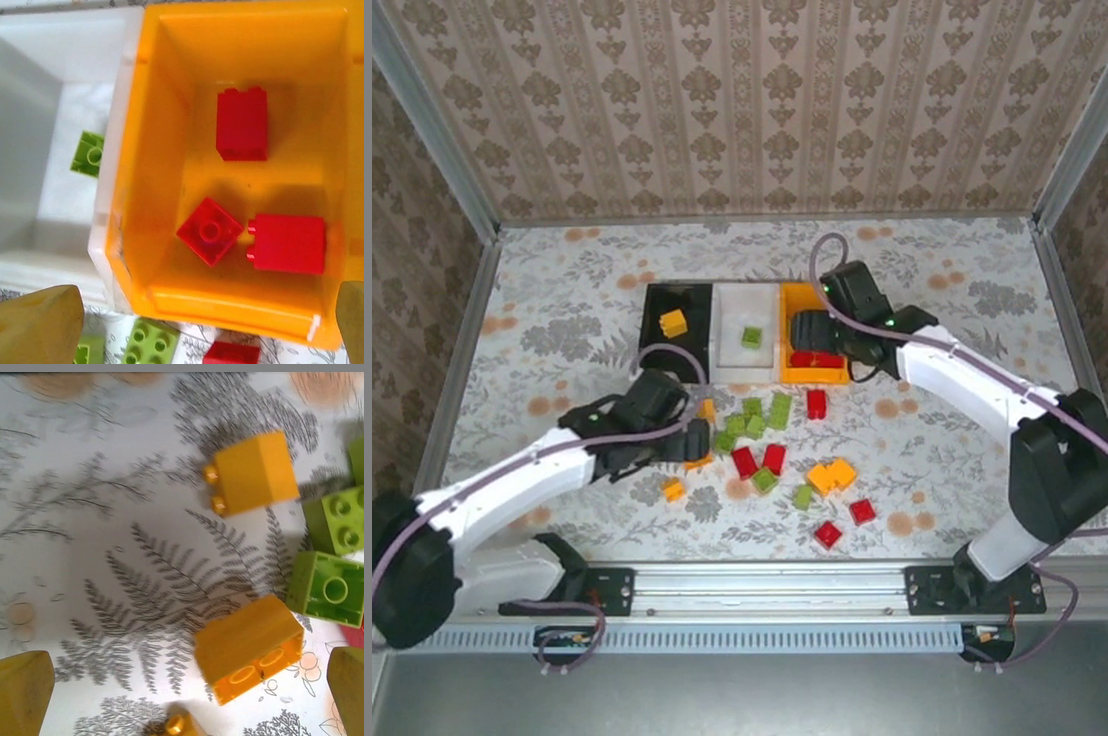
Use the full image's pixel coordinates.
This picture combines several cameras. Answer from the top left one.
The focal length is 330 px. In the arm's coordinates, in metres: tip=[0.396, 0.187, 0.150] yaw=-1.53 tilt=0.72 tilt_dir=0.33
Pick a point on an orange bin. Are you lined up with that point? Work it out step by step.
Orange bin: pixel (353, 125)
Where the gripper would land if lowered vertically: (255, 273)
Offset right in the image ≈ 0.056 m
Offset up in the image ≈ 0.068 m
Image right, in the arm's axes = (cos(yaw), sin(yaw)) = (cos(-1.53), sin(-1.53)) = (0.041, -0.999)
Image up, in the arm's axes = (-sin(yaw), cos(yaw)) = (0.999, 0.041)
Move = offset right * image right + offset up * image up = 0.056 * (0.041, -0.999) + 0.068 * (0.999, 0.041) = (0.070, -0.053) m
New position = tip + move = (0.396, 0.187) + (0.070, -0.053) = (0.466, 0.134) m
Length of the move = sqrt(0.070^2 + (-0.053)^2) = 0.088 m
Lined up (within 0.02 m)? 0.088 >= 0.02, so no
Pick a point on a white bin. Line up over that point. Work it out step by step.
White bin: pixel (20, 74)
Where the gripper would land if lowered vertically: (255, 273)
Offset right in the image ≈ -0.160 m
Offset up in the image ≈ 0.144 m
Image right, in the arm's axes = (cos(yaw), sin(yaw)) = (cos(-1.53), sin(-1.53)) = (0.041, -0.999)
Image up, in the arm's axes = (-sin(yaw), cos(yaw)) = (0.999, 0.041)
Move = offset right * image right + offset up * image up = -0.160 * (0.041, -0.999) + 0.144 * (0.999, 0.041) = (0.137, 0.166) m
New position = tip + move = (0.396, 0.187) + (0.137, 0.166) = (0.533, 0.353) m
Length of the move = sqrt(0.137^2 + 0.166^2) = 0.215 m
Lined up before the move (within 0.02 m)? 0.215 >= 0.02, so no
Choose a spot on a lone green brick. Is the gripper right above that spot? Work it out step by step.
Lone green brick: pixel (88, 154)
Where the gripper would land if lowered vertically: (255, 273)
Offset right in the image ≈ -0.115 m
Offset up in the image ≈ 0.085 m
Image right, in the arm's axes = (cos(yaw), sin(yaw)) = (cos(-1.53), sin(-1.53)) = (0.041, -0.999)
Image up, in the arm's axes = (-sin(yaw), cos(yaw)) = (0.999, 0.041)
Move = offset right * image right + offset up * image up = -0.115 * (0.041, -0.999) + 0.085 * (0.999, 0.041) = (0.080, 0.118) m
New position = tip + move = (0.396, 0.187) + (0.080, 0.118) = (0.476, 0.305) m
Length of the move = sqrt(0.080^2 + 0.118^2) = 0.143 m
Lined up (within 0.02 m)? 0.143 >= 0.02, so no
